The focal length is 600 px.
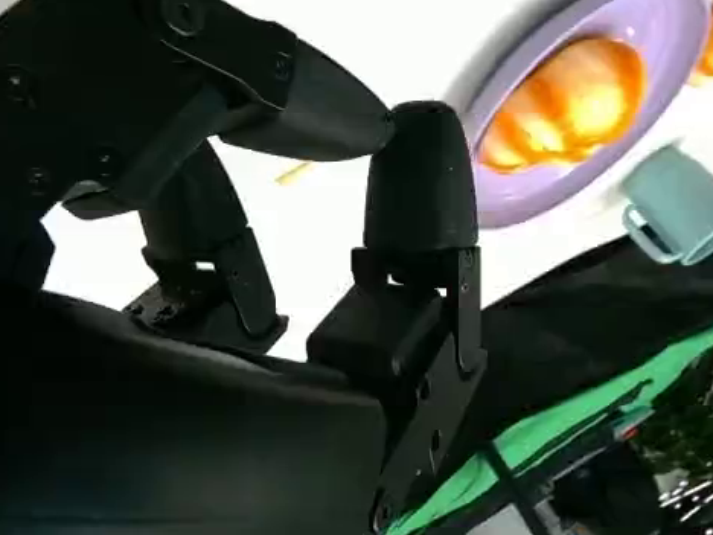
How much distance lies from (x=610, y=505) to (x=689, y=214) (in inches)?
123.33

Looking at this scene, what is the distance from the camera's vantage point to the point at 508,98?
339 mm

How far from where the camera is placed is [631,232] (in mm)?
546

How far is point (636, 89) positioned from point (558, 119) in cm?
4.8

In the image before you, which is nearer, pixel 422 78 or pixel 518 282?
pixel 422 78

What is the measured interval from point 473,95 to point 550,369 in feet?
2.461

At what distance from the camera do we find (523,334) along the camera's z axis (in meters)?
1.010

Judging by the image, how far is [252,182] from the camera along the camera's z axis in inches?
11.50

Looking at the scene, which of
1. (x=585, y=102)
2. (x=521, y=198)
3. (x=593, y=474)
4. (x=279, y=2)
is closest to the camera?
(x=279, y=2)

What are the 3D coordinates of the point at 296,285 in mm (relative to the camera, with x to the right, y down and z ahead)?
(-38, 12, 395)

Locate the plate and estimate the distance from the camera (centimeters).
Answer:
(642, 38), 36.3 centimeters

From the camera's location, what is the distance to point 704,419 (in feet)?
11.741

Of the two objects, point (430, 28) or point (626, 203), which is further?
point (626, 203)

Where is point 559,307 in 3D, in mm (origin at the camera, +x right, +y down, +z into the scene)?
(365, 71, 1047)

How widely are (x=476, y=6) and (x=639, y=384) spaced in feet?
3.544

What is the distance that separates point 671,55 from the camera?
0.380m

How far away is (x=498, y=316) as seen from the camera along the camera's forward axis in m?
1.024

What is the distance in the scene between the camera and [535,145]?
352 mm
